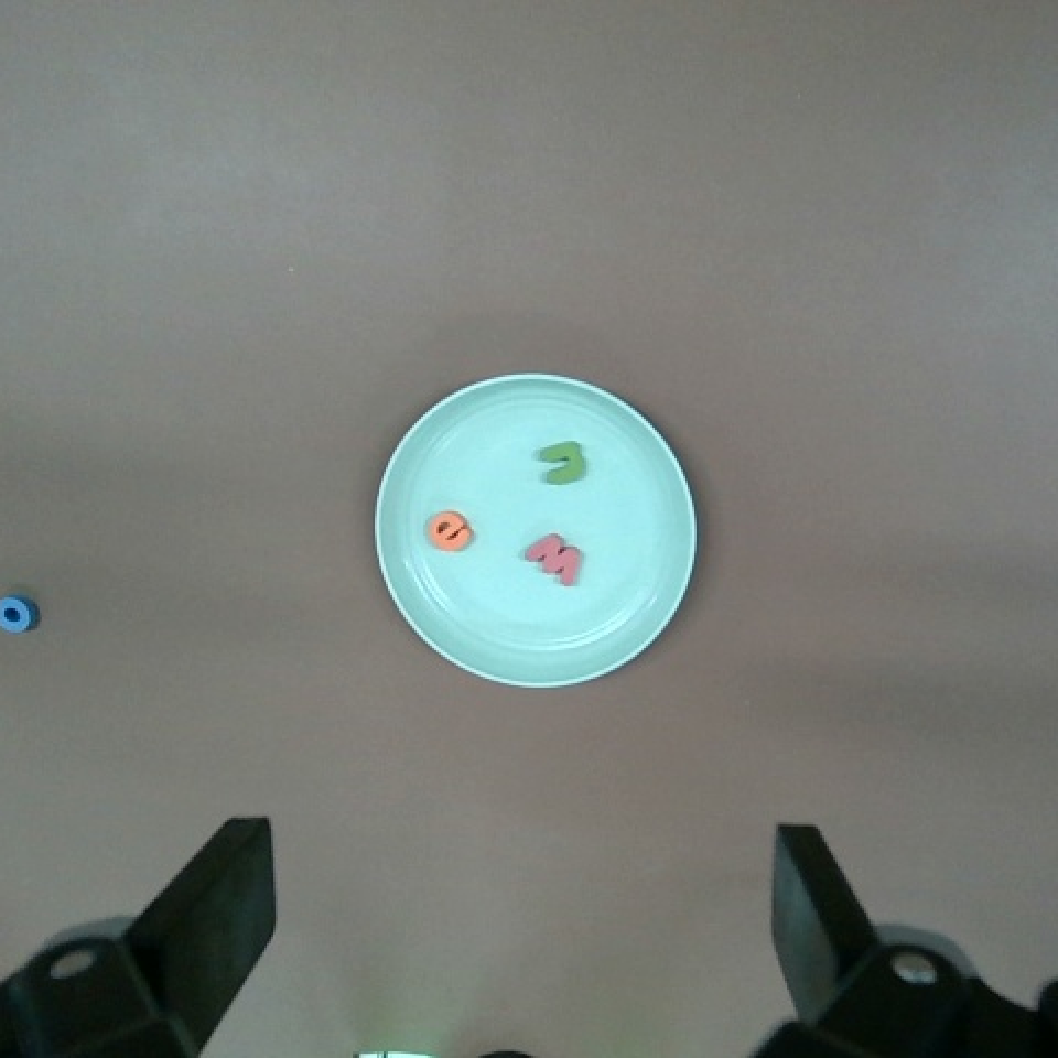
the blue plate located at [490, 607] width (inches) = 7.8
